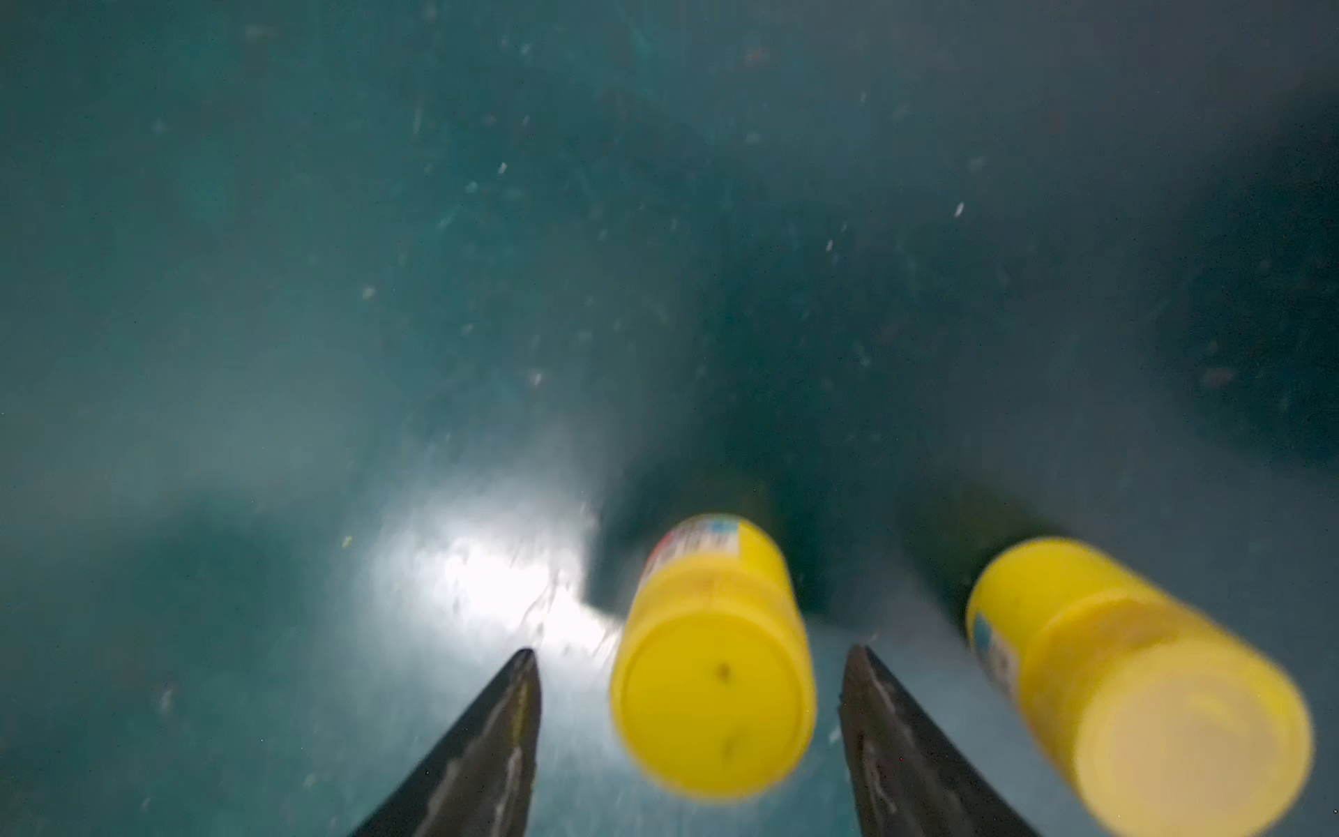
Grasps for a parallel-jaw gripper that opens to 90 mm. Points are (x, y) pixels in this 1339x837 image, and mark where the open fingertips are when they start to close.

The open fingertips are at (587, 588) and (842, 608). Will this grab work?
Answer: Yes

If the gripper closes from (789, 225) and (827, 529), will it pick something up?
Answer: No

